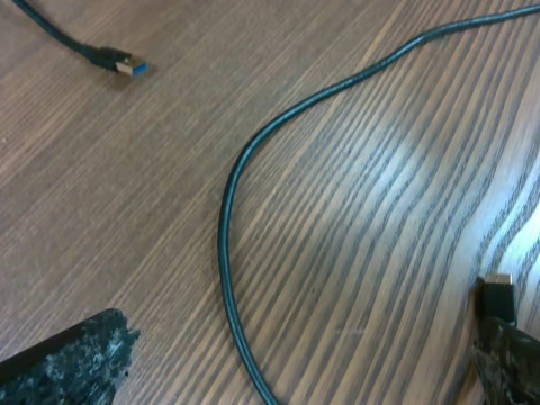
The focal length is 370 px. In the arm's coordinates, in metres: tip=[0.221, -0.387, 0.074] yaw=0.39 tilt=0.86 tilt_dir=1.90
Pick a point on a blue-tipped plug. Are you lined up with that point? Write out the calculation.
Blue-tipped plug: at (129, 66)
Spot straight below the gripper: (290, 344)
Offset right in the image: about -0.095 m
Offset up in the image: about 0.145 m
Image right, in the arm's axes = (cos(yaw), sin(yaw)) = (cos(0.39), sin(0.39)) = (0.925, 0.380)
Image up, in the arm's axes = (-sin(yaw), cos(yaw)) = (-0.380, 0.925)
Move = offset right * image right + offset up * image up = -0.095 * (0.925, 0.380) + 0.145 * (-0.380, 0.925) = (-0.143, 0.098) m
Target = tip + move = (0.221, -0.387) + (-0.143, 0.098) = (0.078, -0.289) m
Distance to move = sqrt((-0.143)^2 + 0.098^2) = 0.173 m
Lined up (within 0.02 m)? 0.173 >= 0.02, so no
